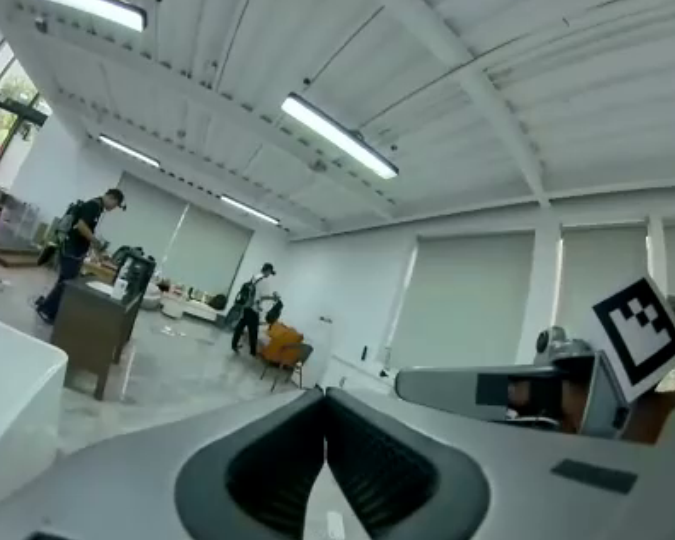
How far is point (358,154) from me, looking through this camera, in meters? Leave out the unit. 2.13
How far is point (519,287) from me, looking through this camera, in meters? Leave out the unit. 2.28
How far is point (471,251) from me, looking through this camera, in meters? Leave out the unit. 2.81
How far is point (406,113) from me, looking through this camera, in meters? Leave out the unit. 1.91
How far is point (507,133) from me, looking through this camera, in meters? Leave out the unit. 1.52
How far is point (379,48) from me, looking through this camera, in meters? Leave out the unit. 1.40
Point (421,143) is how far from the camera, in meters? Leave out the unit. 2.21
